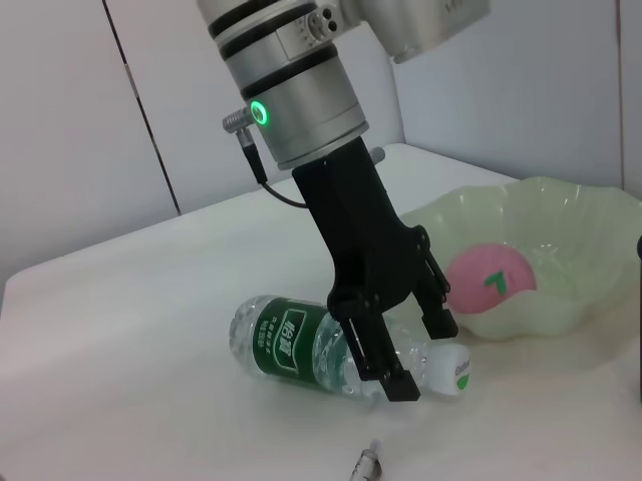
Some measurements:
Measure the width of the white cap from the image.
3 cm
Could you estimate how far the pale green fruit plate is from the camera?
53 cm
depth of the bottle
42 cm
